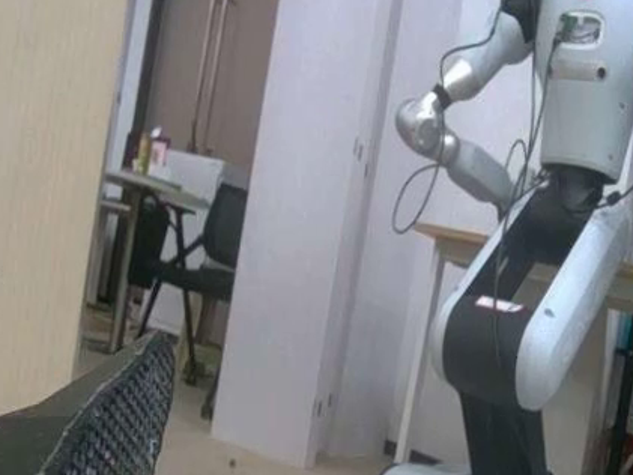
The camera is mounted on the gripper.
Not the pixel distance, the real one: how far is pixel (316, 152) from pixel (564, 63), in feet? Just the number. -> 3.4
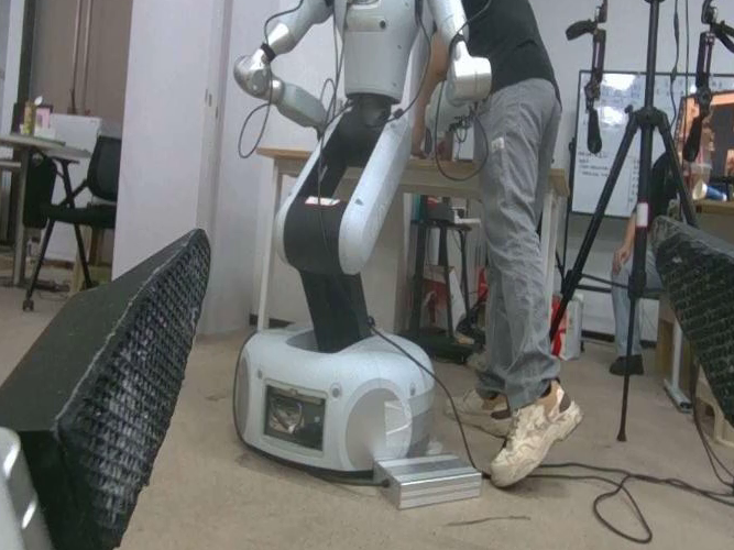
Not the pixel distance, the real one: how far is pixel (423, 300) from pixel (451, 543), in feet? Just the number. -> 6.1
